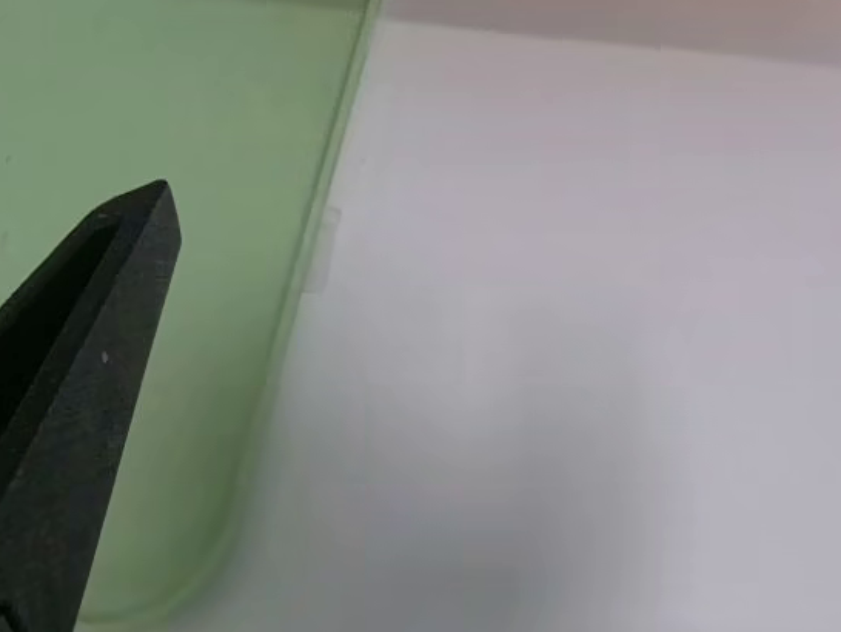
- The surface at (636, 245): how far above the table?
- 0.000 metres
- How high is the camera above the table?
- 0.274 metres
